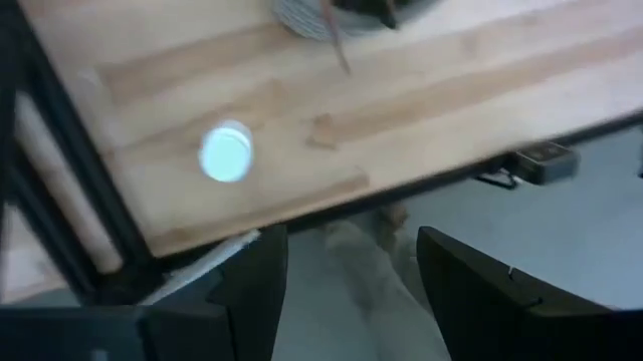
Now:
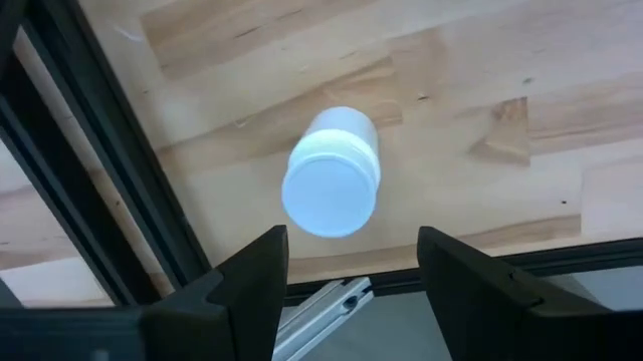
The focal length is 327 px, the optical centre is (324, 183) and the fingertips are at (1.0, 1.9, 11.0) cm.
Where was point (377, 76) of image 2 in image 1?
[248, 103]
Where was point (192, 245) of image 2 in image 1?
[130, 221]
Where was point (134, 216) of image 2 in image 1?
[91, 204]
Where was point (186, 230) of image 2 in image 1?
[126, 210]
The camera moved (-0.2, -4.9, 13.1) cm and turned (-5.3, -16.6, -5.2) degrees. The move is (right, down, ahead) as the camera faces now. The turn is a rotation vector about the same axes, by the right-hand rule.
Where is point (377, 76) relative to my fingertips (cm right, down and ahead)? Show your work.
Match in image 1: (248, 103)
Lens distortion: small
With the camera's turn undone = (248, 103) rotated by (5.3, 16.6, 5.2) degrees = (352, 70)
Shift in x = 352 - 377 = -25 px
Pixels from centre = 352 - 324 = 28 px
Depth = (focal length · move right - pixels from centre · move ahead) / shift = (327 · (-0.2) - 28 · 13.1) / (-25) = (-65.4 - 366.8) / (-25) = -432.2 / (-25) = 17.3 cm
Right of the camera = (x - centre x) · depth / focal length = (377 - 324) · 17.3 / 327 = 2.8 cm
Down from the camera = (y - centre y) · depth / focal length = (76 - 183) · 17.3 / 327 = -5.7 cm
From the fingertips = (right, down, depth) - fingertips = (2.8, -5.7, 17.3) - (1.0, 1.9, 11.0) = (1.8, -7.6, 6.3) cm
Between the fingers? no
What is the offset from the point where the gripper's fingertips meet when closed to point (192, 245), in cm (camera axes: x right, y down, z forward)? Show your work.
Match in image 1: (130, 221)
Lens distortion: small
With the camera's turn undone = (130, 221) rotated by (5.3, 16.6, 5.2) degrees = (241, 176)
Shift in y = 176 - 245 = -69 px
Pixels from centre = 176 - 183 = -7 px
Depth = (focal length · move down - pixels from centre · move ahead) / shift = (327 · (-4.9) - (-7) · 13.1) / (-69) = (-1602.3 - (-91.7)) / (-69) = -1510.6 / (-69) = 21.9 cm
Right of the camera = (x - centre x) · depth / focal length = (192 - 324) · 21.9 / 327 = -8.8 cm
Down from the camera = (y - centre y) · depth / focal length = (245 - 183) · 21.9 / 327 = 4.2 cm
From the fingertips = (right, down, depth) - fingertips = (-8.8, 4.2, 21.9) - (1.0, 1.9, 11.0) = (-9.8, 2.3, 10.9) cm
Between the fingers? no
